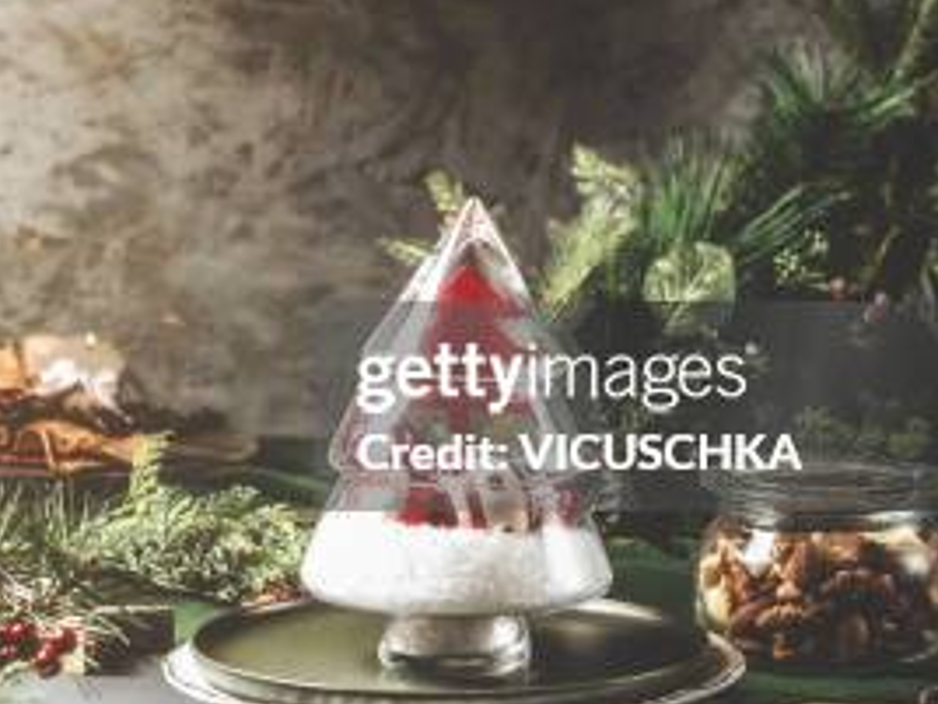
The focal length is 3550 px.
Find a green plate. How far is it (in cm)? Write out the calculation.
Position in the image: (383, 698)
Opposite edges: (166, 670), (740, 670)
Size in the image = 740 - 166 = 574 px
Actual size ≈ 23.8 cm
Distance from the camera = focal length × actual size / size in the image = 3550 × 23.8 / 574 = 147.2 cm
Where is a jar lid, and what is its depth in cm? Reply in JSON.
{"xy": [834, 492], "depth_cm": 152.3}
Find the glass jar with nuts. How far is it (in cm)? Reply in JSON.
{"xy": [831, 565], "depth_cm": 153.8}
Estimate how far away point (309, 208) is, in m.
2.018
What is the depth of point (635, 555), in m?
1.763
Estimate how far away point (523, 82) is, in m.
2.014
